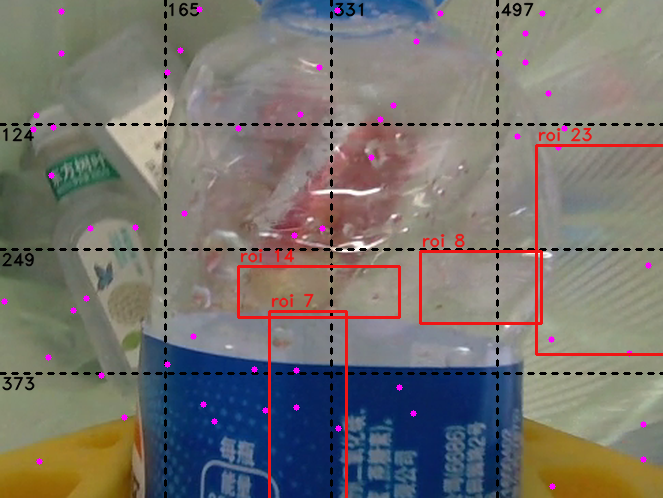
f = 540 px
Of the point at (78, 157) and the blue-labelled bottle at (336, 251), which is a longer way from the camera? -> the point at (78, 157)
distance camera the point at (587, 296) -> approx. 174mm
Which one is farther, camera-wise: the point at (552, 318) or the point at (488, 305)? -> the point at (552, 318)
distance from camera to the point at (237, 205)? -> approx. 64mm
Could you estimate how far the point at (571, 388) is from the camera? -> approx. 174mm
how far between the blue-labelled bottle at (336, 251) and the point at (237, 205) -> approx. 14mm
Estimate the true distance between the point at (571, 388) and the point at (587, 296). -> approx. 29mm
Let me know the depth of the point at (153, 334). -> approx. 62mm
